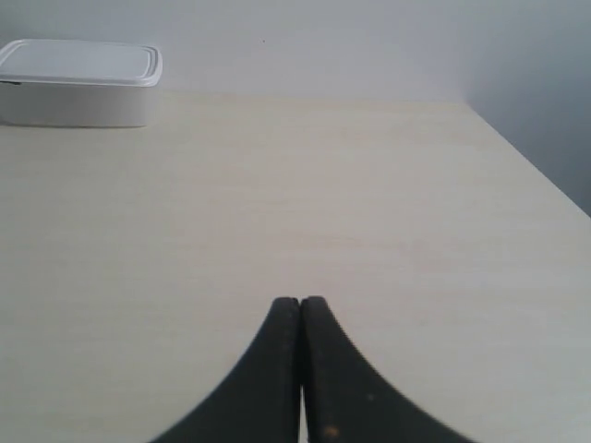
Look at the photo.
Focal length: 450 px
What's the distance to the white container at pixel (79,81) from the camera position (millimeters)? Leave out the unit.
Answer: 521
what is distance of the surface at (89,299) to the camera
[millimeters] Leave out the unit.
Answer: 347
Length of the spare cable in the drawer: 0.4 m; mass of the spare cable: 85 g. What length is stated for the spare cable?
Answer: 0.4 m
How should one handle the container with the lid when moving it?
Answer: Grip its sides and keep it level.
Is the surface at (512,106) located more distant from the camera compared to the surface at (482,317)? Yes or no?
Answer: Yes.
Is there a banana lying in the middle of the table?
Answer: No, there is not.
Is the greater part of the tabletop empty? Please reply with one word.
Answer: Yes
